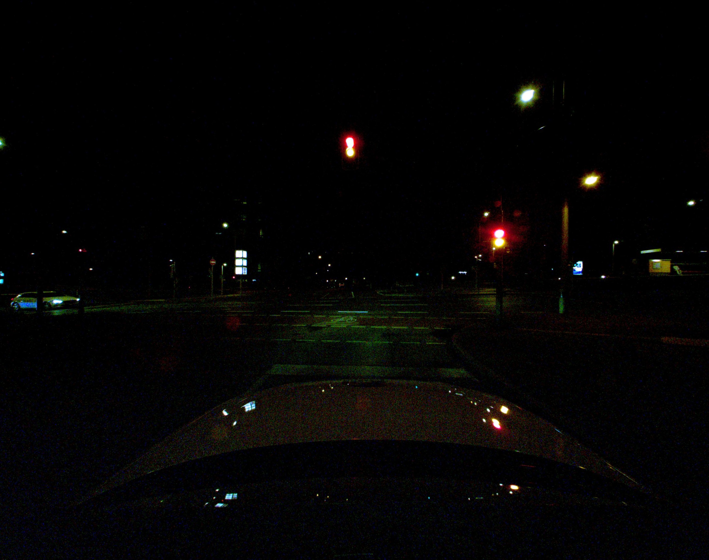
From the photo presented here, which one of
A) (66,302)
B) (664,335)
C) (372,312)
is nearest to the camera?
(664,335)

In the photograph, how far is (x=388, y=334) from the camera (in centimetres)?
779

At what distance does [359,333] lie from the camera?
7897mm

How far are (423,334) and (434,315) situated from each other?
178 inches

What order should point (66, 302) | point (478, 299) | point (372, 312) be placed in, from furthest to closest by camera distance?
point (66, 302), point (478, 299), point (372, 312)

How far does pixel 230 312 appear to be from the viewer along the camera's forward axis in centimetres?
1372

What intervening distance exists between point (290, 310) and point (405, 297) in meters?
10.4

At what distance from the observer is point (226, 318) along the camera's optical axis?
1107 centimetres

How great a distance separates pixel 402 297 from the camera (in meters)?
21.4

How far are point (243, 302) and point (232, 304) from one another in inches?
48.1

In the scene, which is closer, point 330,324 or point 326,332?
point 326,332

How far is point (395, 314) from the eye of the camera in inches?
498

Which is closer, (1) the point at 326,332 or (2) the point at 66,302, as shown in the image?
(1) the point at 326,332

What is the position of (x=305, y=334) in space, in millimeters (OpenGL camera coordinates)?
(-1568, -1601, -7674)

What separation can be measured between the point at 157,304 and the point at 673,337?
28.7 metres

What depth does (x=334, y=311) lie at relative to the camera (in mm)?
13271

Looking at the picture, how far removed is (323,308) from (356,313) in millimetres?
3299

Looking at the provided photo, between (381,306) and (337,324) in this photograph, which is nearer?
(337,324)

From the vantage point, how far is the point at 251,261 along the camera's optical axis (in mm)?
59739

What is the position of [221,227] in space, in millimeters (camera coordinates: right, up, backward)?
(-31188, 11448, -60015)

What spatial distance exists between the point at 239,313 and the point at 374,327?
7606mm

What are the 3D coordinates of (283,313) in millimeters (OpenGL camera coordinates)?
(-3667, -1666, -12868)

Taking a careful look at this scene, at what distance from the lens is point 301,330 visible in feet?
26.7
